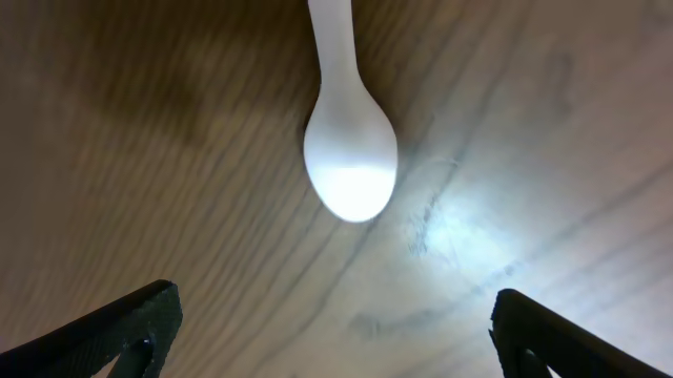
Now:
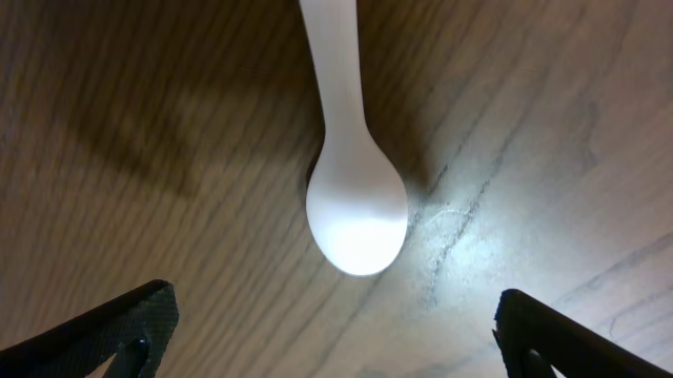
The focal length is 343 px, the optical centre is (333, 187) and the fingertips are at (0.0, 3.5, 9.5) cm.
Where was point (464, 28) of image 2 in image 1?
out of view
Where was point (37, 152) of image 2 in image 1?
[56, 105]
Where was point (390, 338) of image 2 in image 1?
[383, 284]
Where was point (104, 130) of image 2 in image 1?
[117, 84]
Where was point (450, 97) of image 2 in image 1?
[436, 47]
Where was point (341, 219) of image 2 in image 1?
[336, 165]
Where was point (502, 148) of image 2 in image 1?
[484, 98]
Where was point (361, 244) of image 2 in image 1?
[355, 189]
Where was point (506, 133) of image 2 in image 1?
[487, 83]
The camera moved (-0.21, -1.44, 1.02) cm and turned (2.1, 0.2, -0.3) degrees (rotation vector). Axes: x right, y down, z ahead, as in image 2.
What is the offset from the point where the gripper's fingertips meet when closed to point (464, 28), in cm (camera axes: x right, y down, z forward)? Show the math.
Same point in image 1: out of view, so can't triangulate
Estimated depth ≈ 9.7 cm
Right of the camera = (x − centre x) × depth / focal length = (464 − 333) × 9.7 / 343 = 3.7 cm
Down from the camera = (y − centre y) × depth / focal length = (28 − 187) × 9.7 / 343 = -4.5 cm
Offset = (right, down, depth) − fingertips = (3.7, -4.5, 9.7) − (0.0, 3.5, 9.5) = (3.7, -8.0, 0.2) cm
Between the fingers? no
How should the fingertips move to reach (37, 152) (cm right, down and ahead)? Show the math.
Same point in image 1: (56, 105)
Lens distortion: small
Corrected for the turn = (56, 105) rotated by (-2.1, -0.2, 0.3) degrees = (57, 117)
Shift in y = 117 − 152 = -35 px
Pixels from centre = 117 − 187 = -70 px
Depth = (focal length × move down − pixels from centre × move ahead) / shift = (343 × (-1.44) − (-70) × 1.02) / (-35) = (-493.92 − (-71.4)) / (-35) = -422.52 / (-35) = 12.1 cm
Right of the camera ≈ -10.6 cm
Down from the camera ≈ -1.2 cm
Offset = (right, down, depth) − fingertips = (-10.6, -1.2, 12.1) − (0.0, 3.5, 9.5) = (-10.6, -4.7, 2.6) cm
Between the fingers? no
